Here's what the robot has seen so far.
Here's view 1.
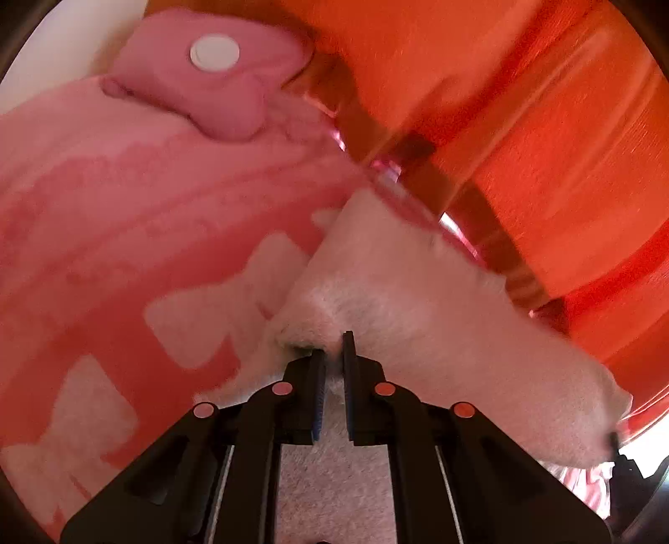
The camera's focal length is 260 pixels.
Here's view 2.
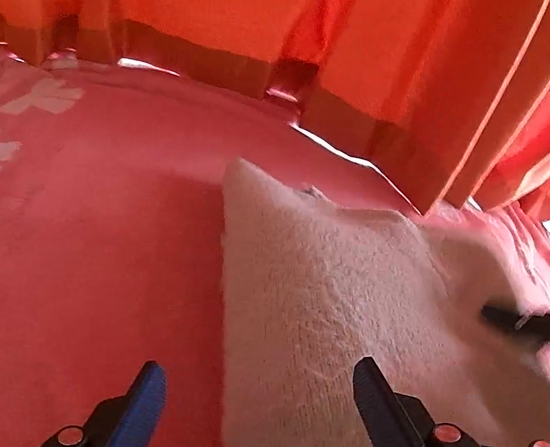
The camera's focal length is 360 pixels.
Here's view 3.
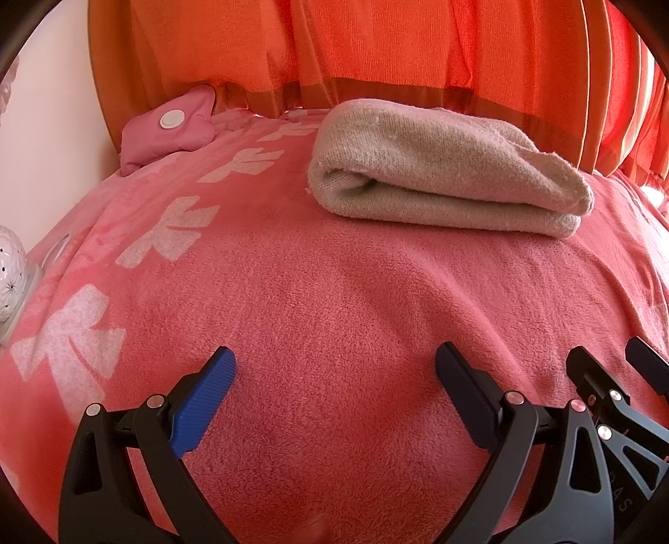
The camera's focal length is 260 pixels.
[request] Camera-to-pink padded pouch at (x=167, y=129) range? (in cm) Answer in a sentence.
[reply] It's 33.8 centimeters away.
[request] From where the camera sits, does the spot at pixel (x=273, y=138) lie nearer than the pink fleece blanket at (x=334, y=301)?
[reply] no
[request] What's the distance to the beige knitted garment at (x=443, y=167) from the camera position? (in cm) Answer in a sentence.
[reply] Its depth is about 14.9 centimeters.
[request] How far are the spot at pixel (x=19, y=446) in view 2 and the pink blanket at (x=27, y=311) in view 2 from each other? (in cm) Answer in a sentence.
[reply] I'd say 8.2 centimeters.
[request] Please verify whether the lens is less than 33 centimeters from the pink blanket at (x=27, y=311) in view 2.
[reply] yes
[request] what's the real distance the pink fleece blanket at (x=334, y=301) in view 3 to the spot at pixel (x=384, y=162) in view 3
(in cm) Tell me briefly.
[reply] Close to 9.2 centimeters.
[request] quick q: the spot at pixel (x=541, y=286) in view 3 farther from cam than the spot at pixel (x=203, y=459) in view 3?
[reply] yes
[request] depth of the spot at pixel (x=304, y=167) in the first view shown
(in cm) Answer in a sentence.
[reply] That's 25.0 centimeters.
